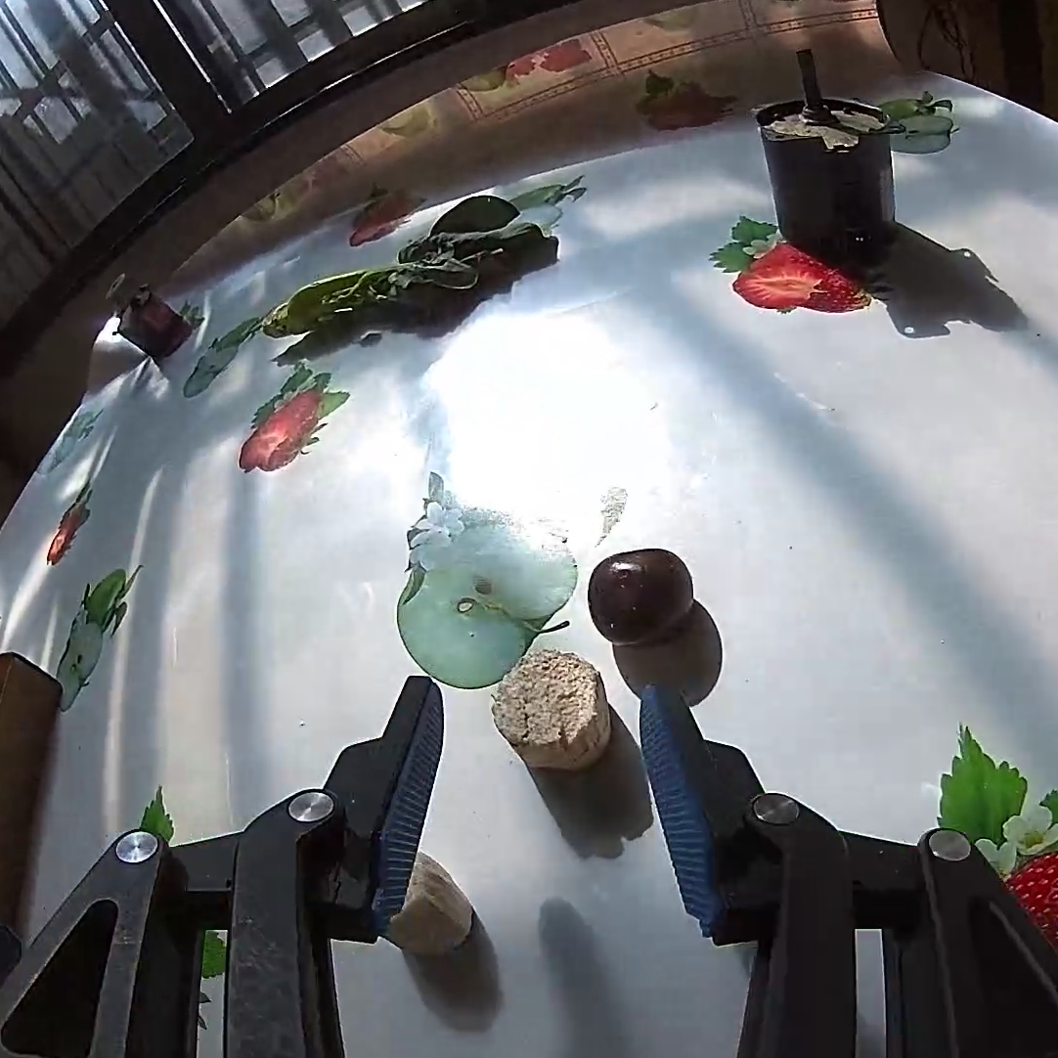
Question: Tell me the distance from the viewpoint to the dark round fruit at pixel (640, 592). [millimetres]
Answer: 143

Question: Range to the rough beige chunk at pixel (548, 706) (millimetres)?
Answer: 133

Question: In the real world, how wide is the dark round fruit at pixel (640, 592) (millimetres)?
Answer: 26

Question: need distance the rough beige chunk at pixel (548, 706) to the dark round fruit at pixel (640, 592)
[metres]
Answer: 0.035

